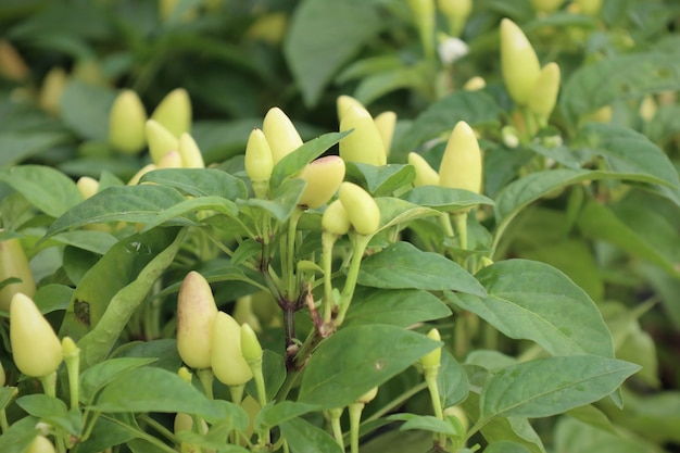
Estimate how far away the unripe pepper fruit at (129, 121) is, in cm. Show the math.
Endpoints: (129, 89), (126, 152)
Actual size ≈ 3.0 cm
Size in the image = √((129 - 126)² + (152 - 89)²) = 63 px
Focal length ≈ 2410 px
Distance from the camera = focal length · actual size / size in the image = 2410 · 3.0 / 63 = 114.8 cm
